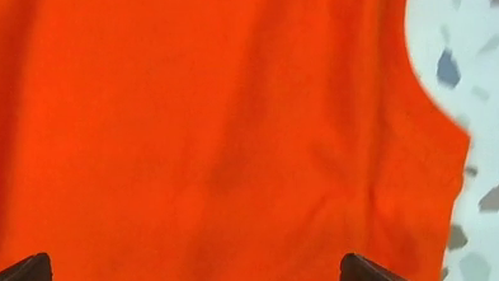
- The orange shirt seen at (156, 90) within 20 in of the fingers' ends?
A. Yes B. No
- A
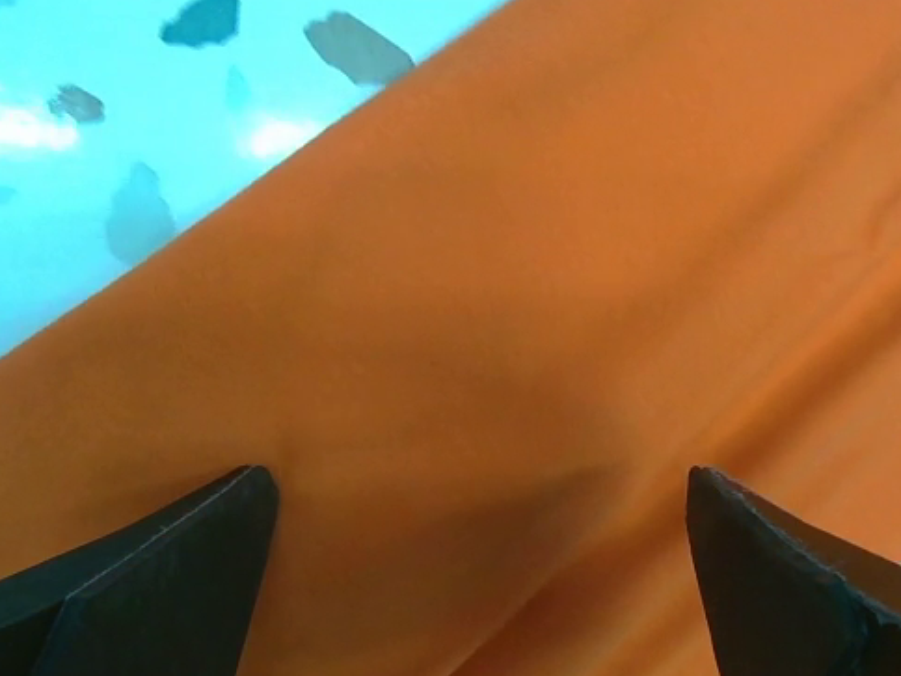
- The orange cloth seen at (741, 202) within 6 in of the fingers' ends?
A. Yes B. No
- A
